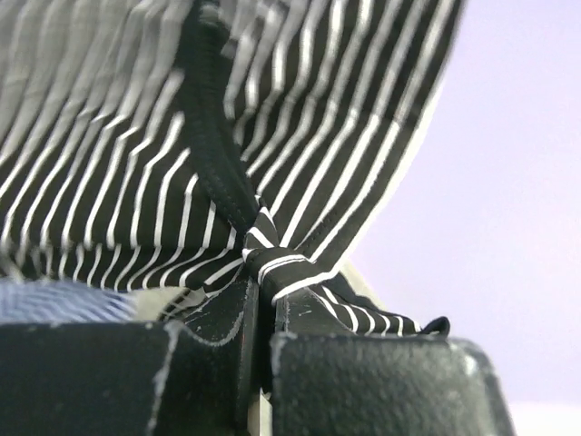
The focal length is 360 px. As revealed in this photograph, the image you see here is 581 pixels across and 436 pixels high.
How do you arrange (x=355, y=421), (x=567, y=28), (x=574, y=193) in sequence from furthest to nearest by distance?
(x=574, y=193)
(x=567, y=28)
(x=355, y=421)

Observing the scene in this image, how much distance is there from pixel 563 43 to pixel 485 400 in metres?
0.554

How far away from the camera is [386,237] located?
73.7cm

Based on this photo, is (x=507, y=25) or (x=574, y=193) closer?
(x=507, y=25)

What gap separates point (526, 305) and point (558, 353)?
14.6cm

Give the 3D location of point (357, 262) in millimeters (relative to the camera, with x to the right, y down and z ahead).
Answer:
(157, 99, 824)

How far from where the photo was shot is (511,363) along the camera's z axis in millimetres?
796

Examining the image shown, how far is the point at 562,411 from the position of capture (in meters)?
0.815

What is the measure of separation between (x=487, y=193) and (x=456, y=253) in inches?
5.88

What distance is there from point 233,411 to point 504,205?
633 millimetres

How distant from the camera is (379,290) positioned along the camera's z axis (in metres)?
0.847

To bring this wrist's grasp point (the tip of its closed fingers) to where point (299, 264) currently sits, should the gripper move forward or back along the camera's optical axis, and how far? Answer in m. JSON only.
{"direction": "back", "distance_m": 0.022}

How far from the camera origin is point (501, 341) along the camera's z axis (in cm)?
76.7

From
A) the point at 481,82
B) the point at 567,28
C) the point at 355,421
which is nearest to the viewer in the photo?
the point at 355,421

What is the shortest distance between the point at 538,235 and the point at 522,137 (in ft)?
0.595

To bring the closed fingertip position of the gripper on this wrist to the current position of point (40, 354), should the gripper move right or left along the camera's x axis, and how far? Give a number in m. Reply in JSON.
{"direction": "left", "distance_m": 0.017}

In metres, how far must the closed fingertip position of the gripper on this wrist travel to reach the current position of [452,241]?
0.606

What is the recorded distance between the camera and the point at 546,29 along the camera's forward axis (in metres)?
0.424

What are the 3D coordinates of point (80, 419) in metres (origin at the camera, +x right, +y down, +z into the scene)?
(-0.017, 0.016, 0.029)

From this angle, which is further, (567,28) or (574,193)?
(574,193)

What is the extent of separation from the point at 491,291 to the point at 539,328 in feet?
0.404

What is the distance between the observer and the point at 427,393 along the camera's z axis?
0.030 m

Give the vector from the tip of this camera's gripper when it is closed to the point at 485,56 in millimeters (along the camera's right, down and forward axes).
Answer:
(266, -235, 318)

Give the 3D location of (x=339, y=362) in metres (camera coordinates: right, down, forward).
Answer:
(0.004, 0.013, 0.032)

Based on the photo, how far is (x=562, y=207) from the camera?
538mm

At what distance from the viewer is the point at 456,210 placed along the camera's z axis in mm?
624

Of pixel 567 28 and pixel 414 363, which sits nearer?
pixel 414 363
